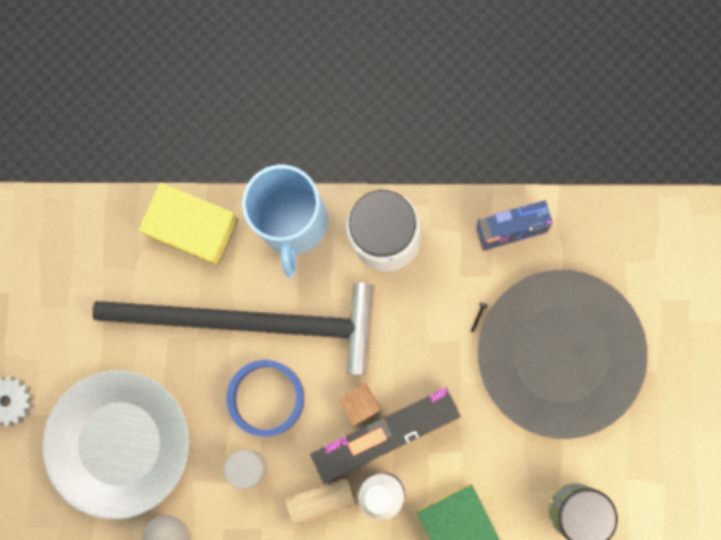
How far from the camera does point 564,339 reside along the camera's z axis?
1.417 meters

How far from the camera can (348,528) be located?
1.409m

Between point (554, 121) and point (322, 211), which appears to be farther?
point (554, 121)

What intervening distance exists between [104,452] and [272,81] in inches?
38.70

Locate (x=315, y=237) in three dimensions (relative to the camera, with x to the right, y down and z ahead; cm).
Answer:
(-5.4, -3.9, 142.1)

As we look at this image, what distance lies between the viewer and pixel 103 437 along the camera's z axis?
1.440 meters

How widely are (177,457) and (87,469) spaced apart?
4.45 inches

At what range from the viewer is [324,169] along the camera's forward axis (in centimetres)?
218.9

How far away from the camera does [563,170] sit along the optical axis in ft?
7.080

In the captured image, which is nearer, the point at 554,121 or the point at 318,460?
the point at 318,460

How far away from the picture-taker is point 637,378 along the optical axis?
54.80 inches

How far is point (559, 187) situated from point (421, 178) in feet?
2.437

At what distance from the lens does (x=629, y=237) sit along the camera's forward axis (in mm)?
1433

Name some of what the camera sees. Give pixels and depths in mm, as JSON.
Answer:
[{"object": "can", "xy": [583, 515], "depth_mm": 1273}, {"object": "block", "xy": [360, 405], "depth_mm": 1391}, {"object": "ball", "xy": [165, 539], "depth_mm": 1367}, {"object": "mug", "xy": [285, 212], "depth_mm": 1462}]

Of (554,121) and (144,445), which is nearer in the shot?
(144,445)

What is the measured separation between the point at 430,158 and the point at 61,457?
99.4cm

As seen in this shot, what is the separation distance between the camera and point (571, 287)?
1416 mm

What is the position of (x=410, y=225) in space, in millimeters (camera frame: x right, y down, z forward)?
(57, -50, 1338)
